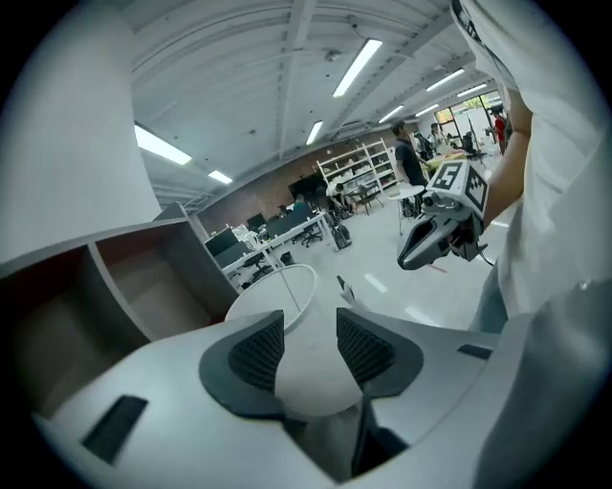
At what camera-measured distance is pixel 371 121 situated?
373.9cm

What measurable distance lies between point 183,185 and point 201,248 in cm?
370.7

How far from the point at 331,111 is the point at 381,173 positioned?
8.437ft

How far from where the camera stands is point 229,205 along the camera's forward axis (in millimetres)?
4166

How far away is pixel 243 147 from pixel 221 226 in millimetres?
2549

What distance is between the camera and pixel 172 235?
0.30 metres

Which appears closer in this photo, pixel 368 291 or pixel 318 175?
pixel 368 291

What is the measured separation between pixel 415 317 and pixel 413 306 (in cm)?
12.0

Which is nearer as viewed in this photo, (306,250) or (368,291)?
(368,291)

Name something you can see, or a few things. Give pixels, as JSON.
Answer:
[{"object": "round white table", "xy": [264, 307]}]

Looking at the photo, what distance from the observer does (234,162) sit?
320.6 cm

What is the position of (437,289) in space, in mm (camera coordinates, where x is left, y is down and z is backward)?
(-1188, 435, -1020)

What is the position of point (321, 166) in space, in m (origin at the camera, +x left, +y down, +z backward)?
(-0.457, -2.442, -4.302)

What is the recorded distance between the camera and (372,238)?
237.7 centimetres

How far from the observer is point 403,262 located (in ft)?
0.59

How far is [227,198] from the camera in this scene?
4124 mm

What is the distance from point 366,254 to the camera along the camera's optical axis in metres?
2.06

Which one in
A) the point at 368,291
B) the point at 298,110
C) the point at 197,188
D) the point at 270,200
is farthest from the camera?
the point at 270,200
